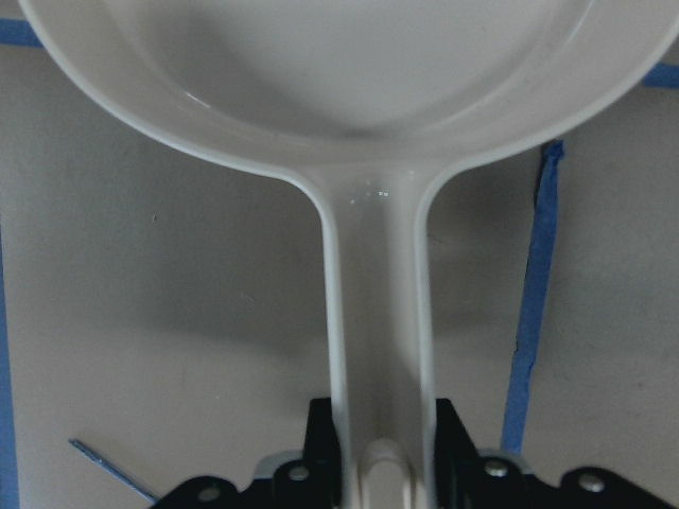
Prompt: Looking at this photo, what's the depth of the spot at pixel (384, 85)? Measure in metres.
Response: 0.193

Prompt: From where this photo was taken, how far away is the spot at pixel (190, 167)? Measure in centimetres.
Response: 20.6

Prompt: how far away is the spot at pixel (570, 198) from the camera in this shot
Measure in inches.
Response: 8.1

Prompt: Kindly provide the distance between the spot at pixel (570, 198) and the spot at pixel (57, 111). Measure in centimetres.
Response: 21.5

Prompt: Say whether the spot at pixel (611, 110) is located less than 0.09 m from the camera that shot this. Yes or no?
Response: no

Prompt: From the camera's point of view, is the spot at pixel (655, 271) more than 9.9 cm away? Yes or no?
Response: yes

